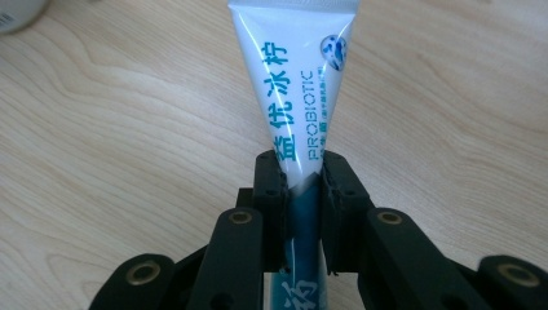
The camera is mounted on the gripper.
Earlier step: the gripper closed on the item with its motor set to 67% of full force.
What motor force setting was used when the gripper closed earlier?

The gripper closed with its motor set to 67% of full force.

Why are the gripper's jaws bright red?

They're not red; they're black.

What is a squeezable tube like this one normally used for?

It normally holds a paste or cream, such as toothpaste, that is squeezed out a little at a time.

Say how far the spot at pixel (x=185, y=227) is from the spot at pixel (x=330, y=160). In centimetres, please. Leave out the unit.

11.0

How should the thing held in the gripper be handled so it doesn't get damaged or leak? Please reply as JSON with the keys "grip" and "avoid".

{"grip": "hold it gently but firmly around the body", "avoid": "squeezing hard, which could push the contents out"}

